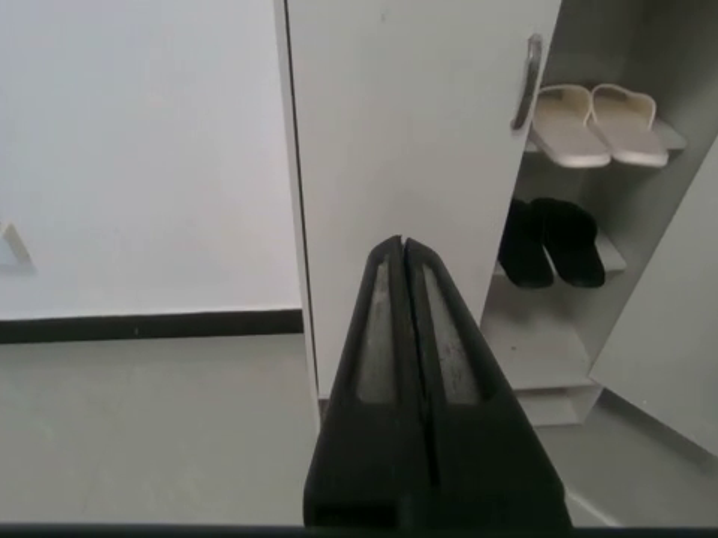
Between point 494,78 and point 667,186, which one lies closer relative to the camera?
point 494,78

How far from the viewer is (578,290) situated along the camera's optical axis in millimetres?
1015

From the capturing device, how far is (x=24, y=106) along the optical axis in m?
0.826

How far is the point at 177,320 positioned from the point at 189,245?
0.220 meters

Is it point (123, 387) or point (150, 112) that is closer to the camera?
point (150, 112)

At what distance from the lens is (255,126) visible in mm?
869

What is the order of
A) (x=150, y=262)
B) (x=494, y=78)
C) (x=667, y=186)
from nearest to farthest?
1. (x=494, y=78)
2. (x=667, y=186)
3. (x=150, y=262)

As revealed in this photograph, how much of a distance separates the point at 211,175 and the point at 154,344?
1.594ft

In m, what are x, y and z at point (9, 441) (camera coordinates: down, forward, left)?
(0.358, 1.006, 0.722)

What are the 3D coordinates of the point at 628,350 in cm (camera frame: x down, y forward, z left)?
(14.4, 85.7, -47.7)

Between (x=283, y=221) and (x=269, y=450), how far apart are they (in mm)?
469

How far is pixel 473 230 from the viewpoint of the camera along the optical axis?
669mm

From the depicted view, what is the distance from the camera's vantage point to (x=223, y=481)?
3.130 ft

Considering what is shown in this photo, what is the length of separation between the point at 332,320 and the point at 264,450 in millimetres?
410

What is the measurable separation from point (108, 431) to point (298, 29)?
0.920 m

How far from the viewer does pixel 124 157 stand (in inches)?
35.24

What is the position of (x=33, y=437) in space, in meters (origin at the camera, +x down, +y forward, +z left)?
(0.350, 1.011, 0.676)

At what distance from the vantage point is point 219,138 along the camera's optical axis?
880 millimetres

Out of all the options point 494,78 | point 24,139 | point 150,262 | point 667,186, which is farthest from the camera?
point 150,262

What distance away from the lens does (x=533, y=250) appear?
848 mm

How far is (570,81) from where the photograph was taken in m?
0.856

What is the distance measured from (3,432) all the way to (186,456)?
395mm
